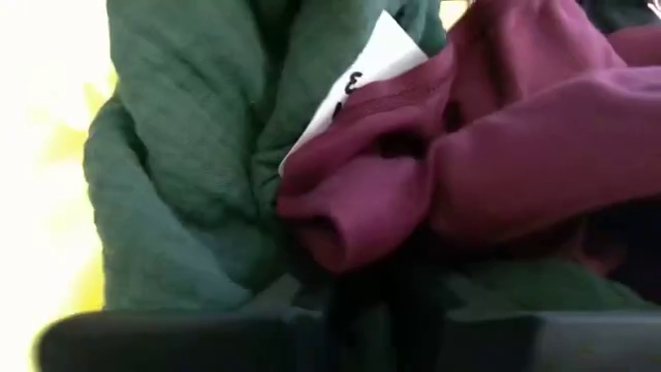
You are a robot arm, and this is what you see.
depth of the point at column 432, row 245
=> 9.1 cm
From where this photo was taken, how far away is the dark green garment @ column 212, row 196? If it isn't there, say not visible.
=> 9.1 cm
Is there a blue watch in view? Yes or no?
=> no
